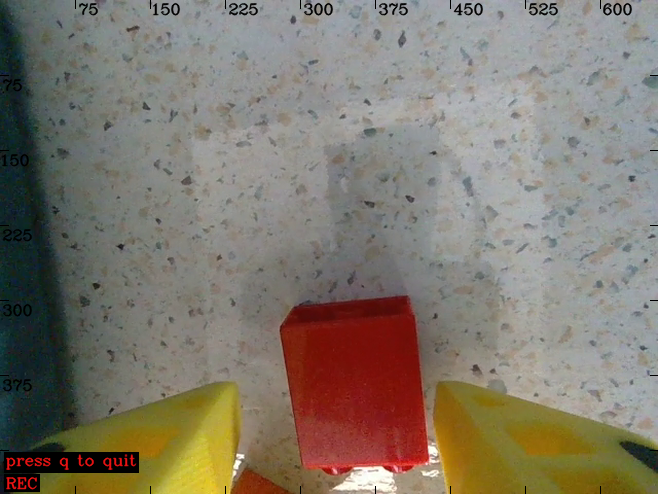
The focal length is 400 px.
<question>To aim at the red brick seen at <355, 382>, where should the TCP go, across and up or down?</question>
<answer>About 0.4 centimeters to the right and 0.4 centimeters up.</answer>
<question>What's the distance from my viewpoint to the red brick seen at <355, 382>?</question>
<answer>Estimated at 9.3 centimeters.</answer>
